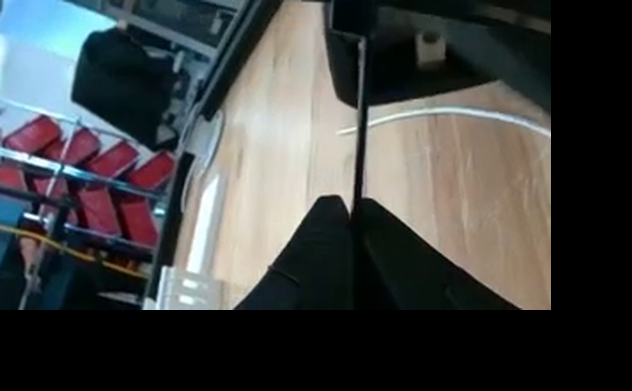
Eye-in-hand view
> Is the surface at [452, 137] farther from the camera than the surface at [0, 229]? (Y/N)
N
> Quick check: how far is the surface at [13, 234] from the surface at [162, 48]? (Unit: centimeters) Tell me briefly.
The distance is about 115.9cm.
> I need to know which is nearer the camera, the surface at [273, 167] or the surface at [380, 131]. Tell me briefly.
The nearer one is the surface at [380, 131].
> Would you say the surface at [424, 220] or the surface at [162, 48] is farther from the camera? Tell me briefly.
It would be the surface at [162, 48].
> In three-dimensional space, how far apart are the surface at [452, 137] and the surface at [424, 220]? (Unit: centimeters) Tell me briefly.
About 3.4cm apart.
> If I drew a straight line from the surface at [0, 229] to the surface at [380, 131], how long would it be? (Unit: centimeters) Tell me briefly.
Approximately 281.5cm.
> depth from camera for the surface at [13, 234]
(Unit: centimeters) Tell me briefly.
I'd say 275.0cm.
